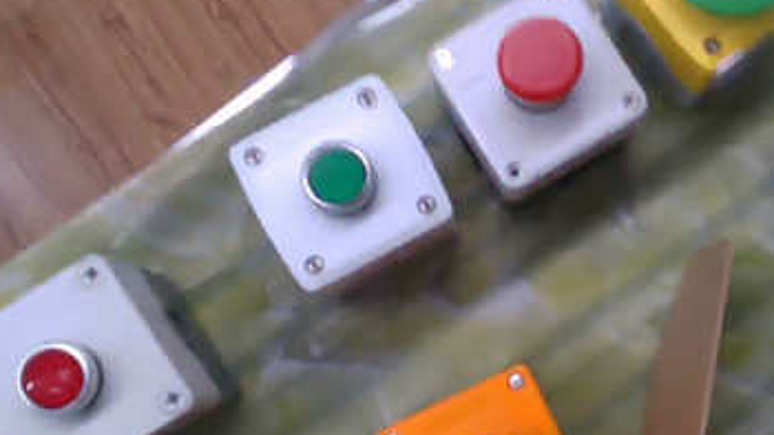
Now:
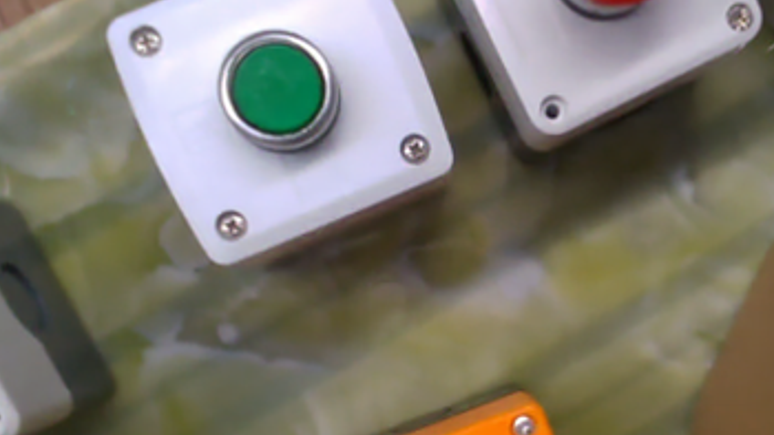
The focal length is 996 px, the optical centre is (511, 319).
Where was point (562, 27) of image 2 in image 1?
[515, 120]
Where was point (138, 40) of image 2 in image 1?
[249, 157]
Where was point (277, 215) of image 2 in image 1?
[343, 256]
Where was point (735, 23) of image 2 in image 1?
[629, 105]
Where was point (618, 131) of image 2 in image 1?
[575, 184]
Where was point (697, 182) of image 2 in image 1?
[635, 214]
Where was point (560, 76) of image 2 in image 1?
[517, 150]
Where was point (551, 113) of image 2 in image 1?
[514, 174]
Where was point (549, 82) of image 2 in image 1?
[510, 154]
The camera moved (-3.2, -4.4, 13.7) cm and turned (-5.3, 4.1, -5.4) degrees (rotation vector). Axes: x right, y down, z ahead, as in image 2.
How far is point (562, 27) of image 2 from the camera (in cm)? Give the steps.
Same point in image 1: (515, 120)
Lens distortion: small
Corrected for the turn = (515, 120) rotated by (5.3, -4.1, 5.4) degrees = (467, 20)
Shift in x = 467 - 562 = -95 px
Pixels from centre = 467 - 511 = -44 px
Depth = (focal length · move right - pixels from centre · move ahead) / shift = (996 · (-3.2) - (-44) · 13.7) / (-95) = (-3187.2 - (-602.8)) / (-95) = -2584.4 / (-95) = 27.2 cm
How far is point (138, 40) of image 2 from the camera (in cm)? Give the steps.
Same point in image 1: (249, 157)
Lens distortion: small
Corrected for the turn = (249, 157) rotated by (5.3, -4.1, 5.4) degrees = (187, 28)
Shift in x = 187 - 138 = 49 px
Pixels from centre = 187 - 511 = -324 px
Depth = (focal length · move right - pixels from centre · move ahead) / shift = (996 · (-3.2) - (-324) · 13.7) / 49 = (-3187.2 - (-4438.8)) / 49 = 1251.6 / 49 = 25.5 cm
